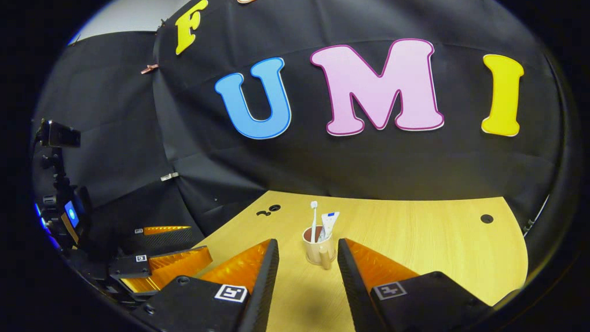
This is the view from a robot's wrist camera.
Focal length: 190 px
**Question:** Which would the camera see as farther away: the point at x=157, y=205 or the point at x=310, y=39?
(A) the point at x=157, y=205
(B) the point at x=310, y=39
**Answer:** A

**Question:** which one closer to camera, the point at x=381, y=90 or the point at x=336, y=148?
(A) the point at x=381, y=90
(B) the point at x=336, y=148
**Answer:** A

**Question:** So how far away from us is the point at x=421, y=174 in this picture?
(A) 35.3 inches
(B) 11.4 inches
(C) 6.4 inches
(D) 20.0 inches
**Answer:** D

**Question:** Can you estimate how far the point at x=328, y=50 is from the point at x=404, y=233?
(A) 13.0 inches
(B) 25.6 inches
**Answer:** B

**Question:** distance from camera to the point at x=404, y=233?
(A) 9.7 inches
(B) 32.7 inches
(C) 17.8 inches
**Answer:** C

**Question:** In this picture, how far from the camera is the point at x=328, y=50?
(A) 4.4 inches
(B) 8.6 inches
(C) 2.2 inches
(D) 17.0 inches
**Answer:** D

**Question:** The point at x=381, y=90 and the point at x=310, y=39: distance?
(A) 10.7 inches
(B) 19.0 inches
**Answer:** A

